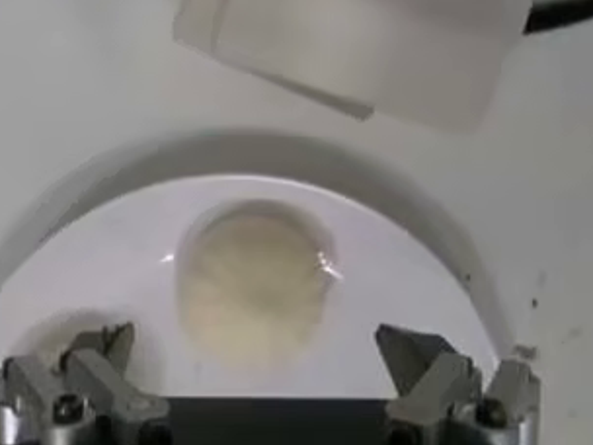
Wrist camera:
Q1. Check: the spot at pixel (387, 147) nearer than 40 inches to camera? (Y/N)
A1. Y

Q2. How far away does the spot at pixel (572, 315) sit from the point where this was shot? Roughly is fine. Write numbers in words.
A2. sixteen inches

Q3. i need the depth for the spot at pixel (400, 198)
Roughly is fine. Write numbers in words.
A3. fifteen inches

